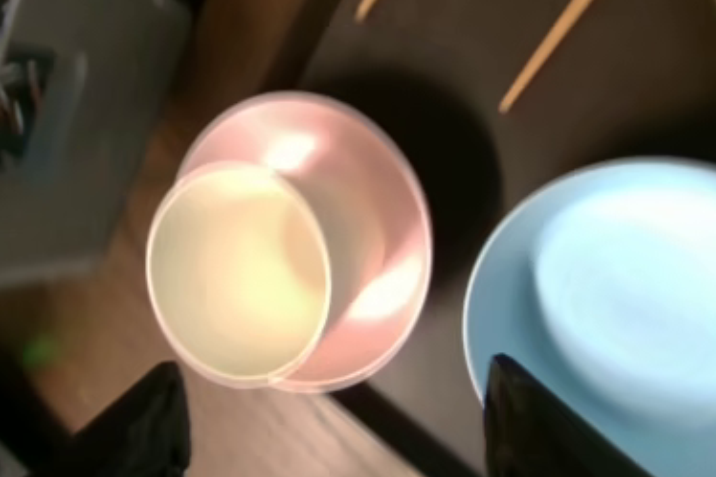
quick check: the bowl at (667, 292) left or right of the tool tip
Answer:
right
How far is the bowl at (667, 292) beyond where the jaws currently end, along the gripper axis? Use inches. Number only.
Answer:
5.0
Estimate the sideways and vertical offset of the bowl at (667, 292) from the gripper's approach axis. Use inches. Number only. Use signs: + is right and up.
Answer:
[5.1, -2.5]
